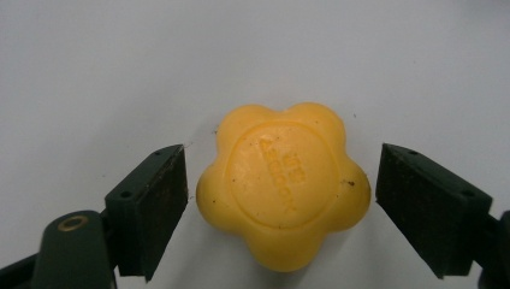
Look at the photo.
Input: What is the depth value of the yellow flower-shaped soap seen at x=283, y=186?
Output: approximately 3.6 in
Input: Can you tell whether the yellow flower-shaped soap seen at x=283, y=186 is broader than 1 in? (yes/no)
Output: yes
